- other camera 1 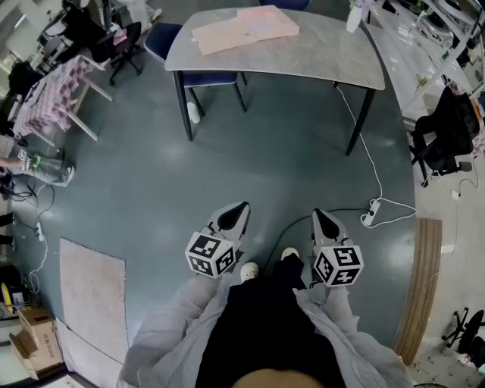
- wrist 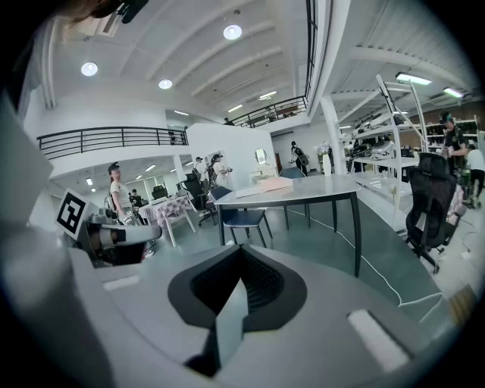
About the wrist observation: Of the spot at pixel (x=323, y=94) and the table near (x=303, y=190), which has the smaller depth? the table near (x=303, y=190)
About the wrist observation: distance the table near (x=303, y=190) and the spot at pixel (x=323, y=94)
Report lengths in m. 3.12 metres
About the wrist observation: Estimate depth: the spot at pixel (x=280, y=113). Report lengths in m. 4.95 metres
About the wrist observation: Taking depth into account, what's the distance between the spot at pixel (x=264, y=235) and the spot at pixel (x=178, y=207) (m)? 1.46 metres
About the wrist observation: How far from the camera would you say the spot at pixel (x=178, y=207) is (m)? 1.79 metres
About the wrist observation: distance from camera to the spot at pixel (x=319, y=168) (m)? 5.35 metres
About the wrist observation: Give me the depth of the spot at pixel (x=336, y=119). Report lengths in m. 2.12 metres
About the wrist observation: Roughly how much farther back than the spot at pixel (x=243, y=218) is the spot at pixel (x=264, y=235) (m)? 0.29 metres
